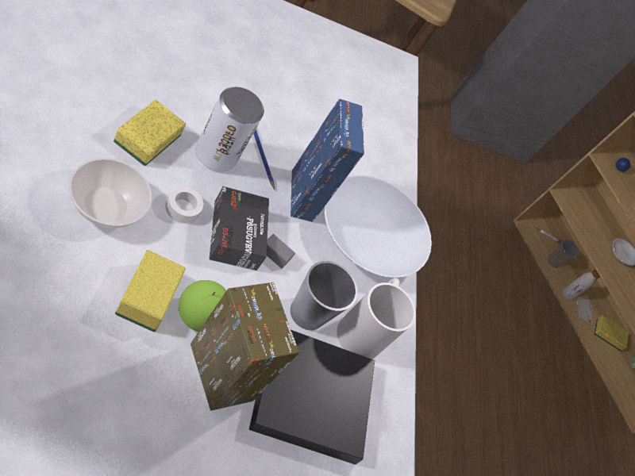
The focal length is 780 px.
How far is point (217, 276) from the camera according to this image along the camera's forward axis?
1.069 meters

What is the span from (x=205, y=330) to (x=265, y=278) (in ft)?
0.560

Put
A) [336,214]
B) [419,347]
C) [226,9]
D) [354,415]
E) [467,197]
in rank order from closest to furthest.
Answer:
[354,415], [336,214], [226,9], [419,347], [467,197]

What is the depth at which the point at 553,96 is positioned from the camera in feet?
8.540

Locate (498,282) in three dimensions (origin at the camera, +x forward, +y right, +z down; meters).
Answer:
(2.492, 0.575, 0.140)

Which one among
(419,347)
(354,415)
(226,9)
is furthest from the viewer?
(419,347)

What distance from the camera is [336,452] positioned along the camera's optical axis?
98.2 cm

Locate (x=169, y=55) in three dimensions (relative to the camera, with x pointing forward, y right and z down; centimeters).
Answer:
(125.1, -23.7, -29.1)

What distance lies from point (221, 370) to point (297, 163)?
1.329 ft

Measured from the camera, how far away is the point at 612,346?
2545mm

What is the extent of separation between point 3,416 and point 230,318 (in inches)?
10.59

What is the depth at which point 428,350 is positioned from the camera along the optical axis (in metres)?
2.229

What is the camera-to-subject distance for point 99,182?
1.060 meters

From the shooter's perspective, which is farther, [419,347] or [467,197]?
[467,197]

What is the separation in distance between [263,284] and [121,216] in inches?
10.31

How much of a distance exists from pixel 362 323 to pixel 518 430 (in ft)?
4.418

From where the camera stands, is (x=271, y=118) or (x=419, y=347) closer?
(x=271, y=118)

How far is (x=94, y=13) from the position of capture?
123.2cm

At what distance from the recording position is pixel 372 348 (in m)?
1.064

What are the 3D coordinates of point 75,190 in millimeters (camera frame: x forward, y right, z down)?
(1024, -317, -62)

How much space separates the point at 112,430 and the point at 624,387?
6.537ft

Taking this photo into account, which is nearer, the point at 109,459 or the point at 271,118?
the point at 109,459

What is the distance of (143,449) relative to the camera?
2.961ft
